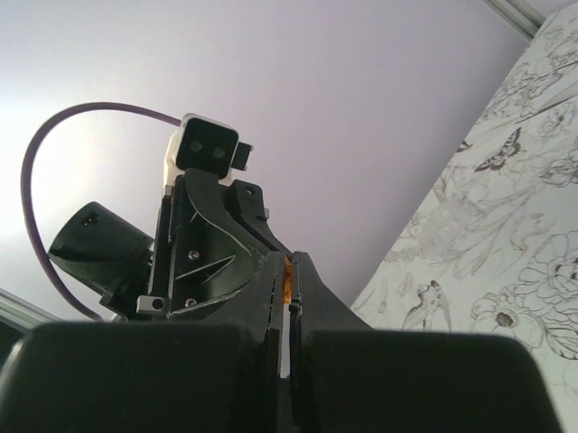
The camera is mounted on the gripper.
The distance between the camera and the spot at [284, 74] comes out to 674mm.
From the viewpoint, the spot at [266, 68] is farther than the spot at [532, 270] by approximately 285mm.
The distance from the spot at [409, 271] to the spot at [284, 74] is 428mm.
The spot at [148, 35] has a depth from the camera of 656mm.
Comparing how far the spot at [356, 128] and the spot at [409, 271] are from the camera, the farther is the spot at [356, 128].
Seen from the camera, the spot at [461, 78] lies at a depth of 685mm.
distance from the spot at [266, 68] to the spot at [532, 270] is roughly 544mm
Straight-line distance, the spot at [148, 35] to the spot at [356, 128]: 429mm.
